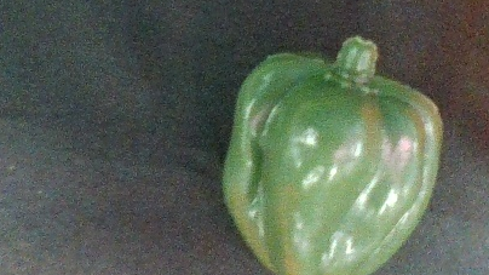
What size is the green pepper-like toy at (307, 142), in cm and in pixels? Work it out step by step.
Actual span ≈ 5.7 cm
Edges: (244, 79), (405, 241)
Span in the image = √((405 - 244)² + (241 - 79)²) = 228 px
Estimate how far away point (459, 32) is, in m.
0.207
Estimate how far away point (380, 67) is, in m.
0.208
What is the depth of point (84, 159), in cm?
20.9
